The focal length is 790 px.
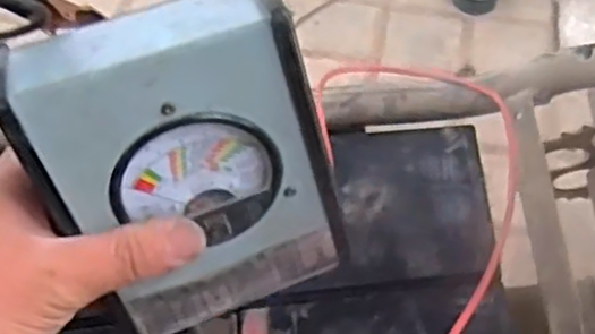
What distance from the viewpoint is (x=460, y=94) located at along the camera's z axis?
47.4 cm

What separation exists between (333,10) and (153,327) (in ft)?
2.05

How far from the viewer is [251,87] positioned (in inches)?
12.47

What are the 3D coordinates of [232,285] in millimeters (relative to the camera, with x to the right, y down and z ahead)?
(-28, 54, 370)

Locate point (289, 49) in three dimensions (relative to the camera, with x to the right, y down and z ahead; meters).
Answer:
(-0.003, -0.046, 0.309)

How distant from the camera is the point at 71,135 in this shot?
12.12 inches

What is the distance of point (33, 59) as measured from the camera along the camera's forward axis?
0.31 meters

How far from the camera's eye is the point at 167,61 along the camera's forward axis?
30.0 centimetres

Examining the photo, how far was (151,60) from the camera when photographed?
29.9 cm

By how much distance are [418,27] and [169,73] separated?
64.2cm

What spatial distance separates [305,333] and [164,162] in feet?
0.48

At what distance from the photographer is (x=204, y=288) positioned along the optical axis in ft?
1.19

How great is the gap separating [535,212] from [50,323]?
0.782 feet

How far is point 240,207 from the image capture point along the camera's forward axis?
13.70 inches

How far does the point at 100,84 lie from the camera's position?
30.2cm

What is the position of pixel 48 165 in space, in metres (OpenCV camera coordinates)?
(-0.091, -0.001, 0.311)

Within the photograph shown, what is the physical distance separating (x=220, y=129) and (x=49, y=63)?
2.66 inches

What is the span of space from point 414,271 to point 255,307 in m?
0.09
